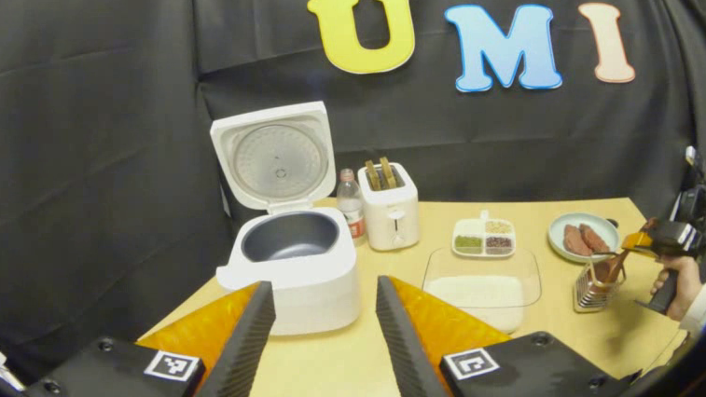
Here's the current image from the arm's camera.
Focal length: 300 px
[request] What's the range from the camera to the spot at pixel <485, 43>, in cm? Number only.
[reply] 38.5
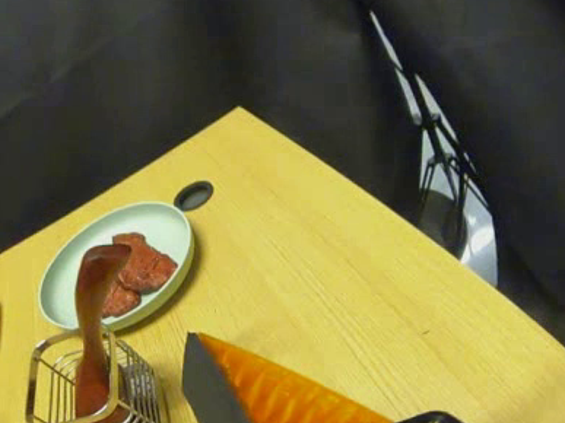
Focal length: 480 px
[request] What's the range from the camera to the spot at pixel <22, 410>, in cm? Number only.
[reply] 39.1
